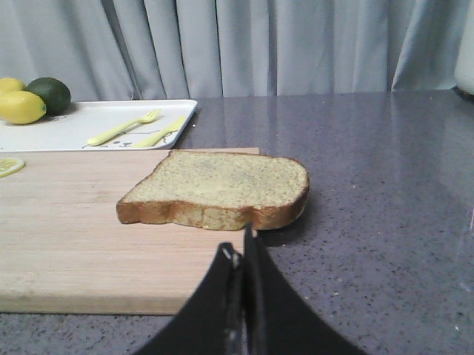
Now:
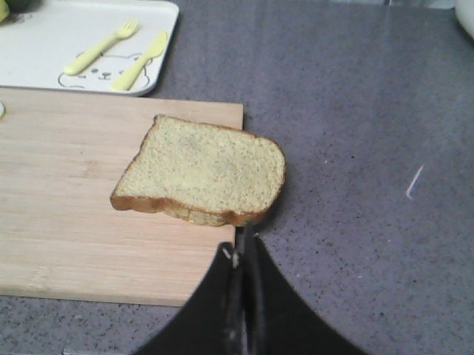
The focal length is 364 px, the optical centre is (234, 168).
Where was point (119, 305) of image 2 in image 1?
[115, 316]
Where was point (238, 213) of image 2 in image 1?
[258, 208]
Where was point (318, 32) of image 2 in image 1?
[328, 110]
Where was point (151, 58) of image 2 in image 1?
[170, 132]
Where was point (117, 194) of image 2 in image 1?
[124, 201]
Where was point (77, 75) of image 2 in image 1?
[99, 145]
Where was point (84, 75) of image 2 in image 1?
[106, 145]
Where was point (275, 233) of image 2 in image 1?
[305, 244]
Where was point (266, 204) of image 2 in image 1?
[290, 201]
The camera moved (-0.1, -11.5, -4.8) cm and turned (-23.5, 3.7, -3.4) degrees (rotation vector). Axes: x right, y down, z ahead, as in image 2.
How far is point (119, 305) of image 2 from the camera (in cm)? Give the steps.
In image 1: (115, 316)
Lens distortion: small
Corrected for the turn = (115, 316) rotated by (23.5, -3.7, 3.4) degrees = (94, 153)
Disparity in y = 153 − 305 = -152 px
Pixels from centre = 153 − 168 = -15 px
Depth = (focal length × move down − pixels from centre × move ahead) ÷ disparity = (364 × (-11.5) − (-15) × (-4.8)) ÷ (-152) = (-4186 − 72) ÷ (-152) = -4258 ÷ (-152) = 28.0 cm
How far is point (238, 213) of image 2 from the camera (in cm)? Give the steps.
In image 1: (258, 208)
Lens distortion: small
Corrected for the turn = (258, 208) rotated by (23.5, -3.7, 3.4) degrees = (237, 56)
Disparity in y = 56 − 213 = -157 px
Pixels from centre = 56 − 168 = -112 px
Depth = (focal length × move down − pixels from centre × move ahead) ÷ disparity = (364 × (-11.5) − (-112) × (-4.8)) ÷ (-157) = (-4186 − 537.6) ÷ (-157) = -4723.6 ÷ (-157) = 30.1 cm
